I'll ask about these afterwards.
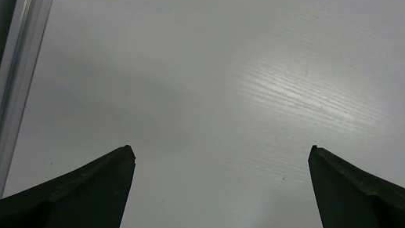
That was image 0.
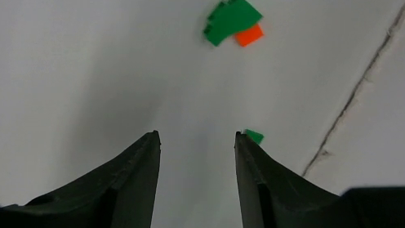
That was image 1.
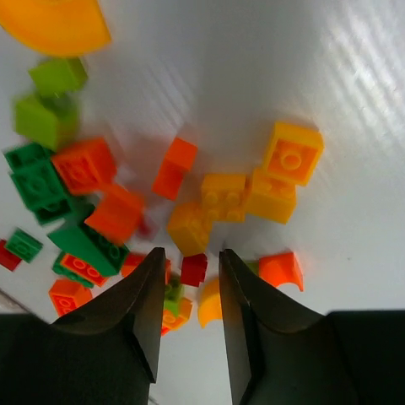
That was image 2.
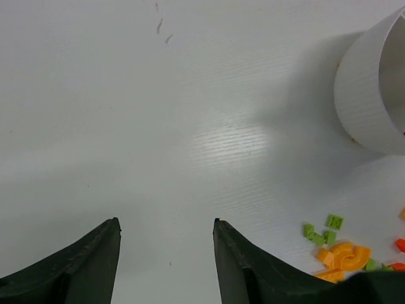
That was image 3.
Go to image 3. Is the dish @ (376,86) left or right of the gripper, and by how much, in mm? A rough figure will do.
Roughly 183 mm to the right for the dish @ (376,86).
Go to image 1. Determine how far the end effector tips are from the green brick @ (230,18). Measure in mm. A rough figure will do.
Looks like 78 mm.
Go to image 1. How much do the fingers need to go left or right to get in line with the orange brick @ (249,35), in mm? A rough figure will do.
Roughly 32 mm to the right.
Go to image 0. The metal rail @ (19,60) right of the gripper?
no
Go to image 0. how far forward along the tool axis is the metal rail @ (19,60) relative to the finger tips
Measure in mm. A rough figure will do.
169 mm forward.
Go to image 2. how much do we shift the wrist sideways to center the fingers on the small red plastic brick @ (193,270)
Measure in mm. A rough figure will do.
Estimate: 1 mm to the right.
